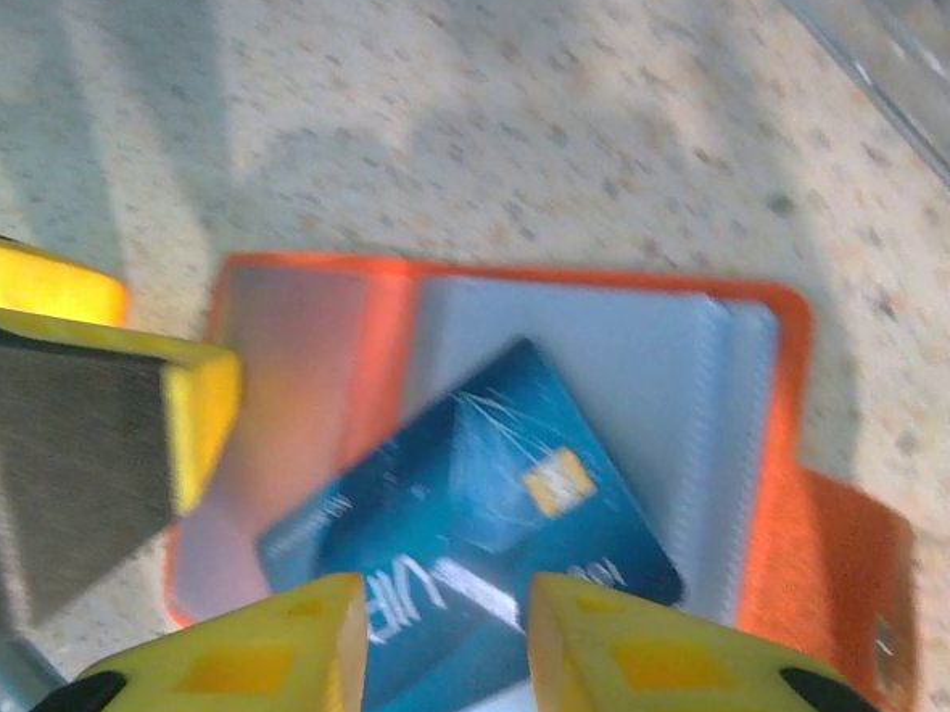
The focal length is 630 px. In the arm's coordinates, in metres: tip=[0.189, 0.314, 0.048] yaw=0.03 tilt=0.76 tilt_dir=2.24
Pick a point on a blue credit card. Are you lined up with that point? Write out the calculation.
Blue credit card: pixel (467, 529)
Going straight down, the gripper lands at: (534, 569)
Error right in the image ≈ -0.015 m
Error up in the image ≈ 0.007 m
Image right, in the arm's axes = (cos(yaw), sin(yaw)) = (cos(0.03), sin(0.03)) = (1.000, 0.030)
Image up, in the arm's axes = (-sin(yaw), cos(yaw)) = (-0.030, 1.000)
Move = error right × image right + error up × image up = -0.015 × (1.000, 0.030) + 0.007 × (-0.030, 1.000) = (-0.015, 0.007) m
Goal = tip + move = (0.189, 0.314) + (-0.015, 0.007) = (0.174, 0.321) m
Distance to move = √((-0.015)² + 0.007²) = 0.017 m
Lined up (within 0.02 m)? 0.017 < 0.02, so yes
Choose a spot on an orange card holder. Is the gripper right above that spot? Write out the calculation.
Orange card holder: pixel (797, 513)
Going straight down, the gripper lands at: (534, 569)
Error right in the image ≈ 0.046 m
Error up in the image ≈ 0.013 m
Image right, in the arm's axes = (cos(yaw), sin(yaw)) = (cos(0.03), sin(0.03)) = (1.000, 0.030)
Image up, in the arm's axes = (-sin(yaw), cos(yaw)) = (-0.030, 1.000)
Move = error right × image right + error up × image up = 0.046 × (1.000, 0.030) + 0.013 × (-0.030, 1.000) = (0.046, 0.014) m
Goal = tip + move = (0.189, 0.314) + (0.046, 0.014) = (0.235, 0.328) m
Distance to move = √(0.046² + 0.014²) = 0.048 m
Lined up (within 0.02 m)? 0.048 ≥ 0.02, so no
